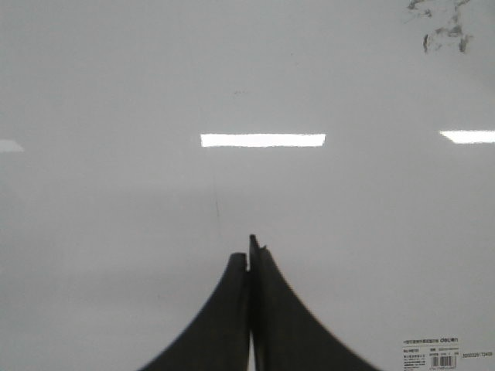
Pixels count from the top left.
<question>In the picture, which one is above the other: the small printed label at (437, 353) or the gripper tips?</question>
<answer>The gripper tips</answer>
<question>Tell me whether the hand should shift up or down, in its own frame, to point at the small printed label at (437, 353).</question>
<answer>Down</answer>
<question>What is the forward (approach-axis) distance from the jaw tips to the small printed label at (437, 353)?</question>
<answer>~171 mm</answer>
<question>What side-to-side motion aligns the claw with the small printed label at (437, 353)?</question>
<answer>Right by 168 mm</answer>
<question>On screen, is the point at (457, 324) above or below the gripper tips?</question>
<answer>Below</answer>
